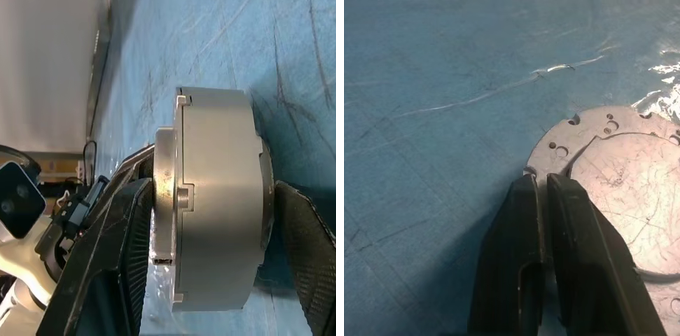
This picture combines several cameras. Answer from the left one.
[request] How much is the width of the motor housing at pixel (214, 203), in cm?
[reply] around 3.9 centimetres
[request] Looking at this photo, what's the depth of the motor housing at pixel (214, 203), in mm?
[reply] around 88 millimetres
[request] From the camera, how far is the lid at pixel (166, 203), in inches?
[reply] around 3.9 inches
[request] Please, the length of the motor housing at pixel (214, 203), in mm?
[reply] around 85 millimetres
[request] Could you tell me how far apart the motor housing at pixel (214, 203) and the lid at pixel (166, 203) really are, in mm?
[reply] around 19 millimetres
